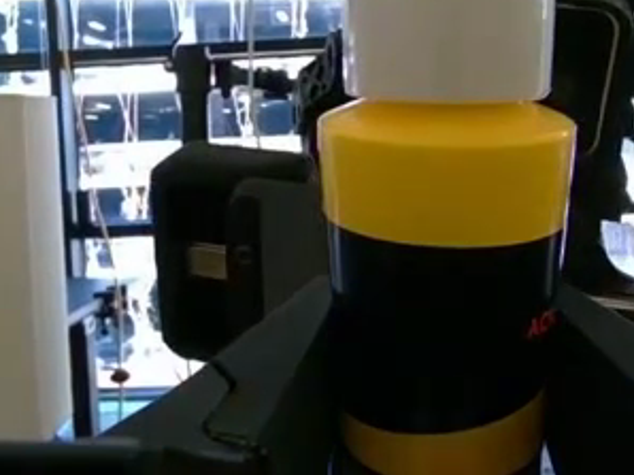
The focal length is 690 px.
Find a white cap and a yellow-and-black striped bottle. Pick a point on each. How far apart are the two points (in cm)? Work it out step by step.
White cap: pixel (449, 18), depth ≈ 7.6 cm
Yellow-and-black striped bottle: pixel (443, 152), depth ≈ 7.6 cm
Difference in the image plane ≈ 1.5 cm
Depth difference = 7.6 - 7.6 = 0.0 cm
Distance = √(difference in the image plane² + depth difference²) = √(1.5² + 0.0²) = 1.5 cm
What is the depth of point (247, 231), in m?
0.173
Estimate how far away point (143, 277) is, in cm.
323.0
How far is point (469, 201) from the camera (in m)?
0.078
